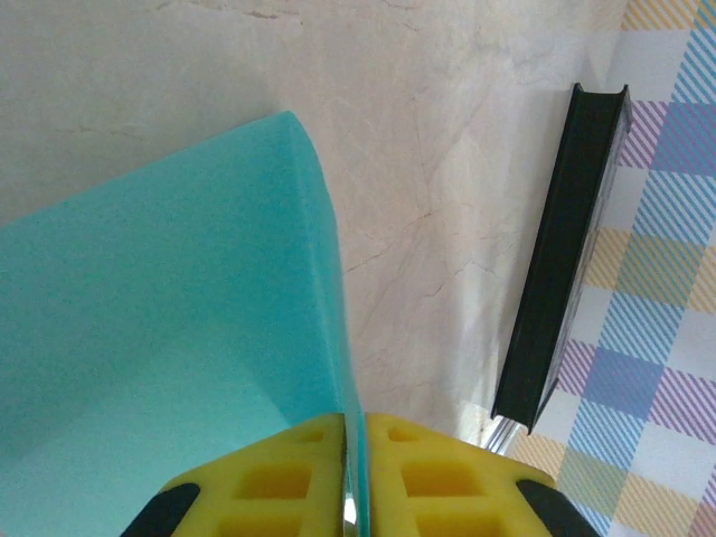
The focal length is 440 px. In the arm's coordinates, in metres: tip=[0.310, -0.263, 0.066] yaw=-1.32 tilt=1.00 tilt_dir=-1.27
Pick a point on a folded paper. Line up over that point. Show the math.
Folded paper: at (169, 314)
Spot straight below the gripper: (226, 375)
Offset right in the picture ~ -0.011 m
Offset up in the picture ~ 0.022 m
Picture right, in the arm's axes = (cos(yaw), sin(yaw)) = (cos(-1.32), sin(-1.32)) = (0.248, -0.969)
Picture up, in the arm's axes = (-sin(yaw), cos(yaw)) = (0.969, 0.248)
Move = offset right * picture right + offset up * picture up = -0.011 * (0.248, -0.969) + 0.022 * (0.969, 0.248) = (0.019, 0.016) m
Target = tip + move = (0.310, -0.263) + (0.019, 0.016) = (0.329, -0.247) m
Distance to move = sqrt(0.019**2 + 0.016**2) = 0.025 m
Lined up before the move (within 0.02 m)? 0.025 >= 0.02, so no
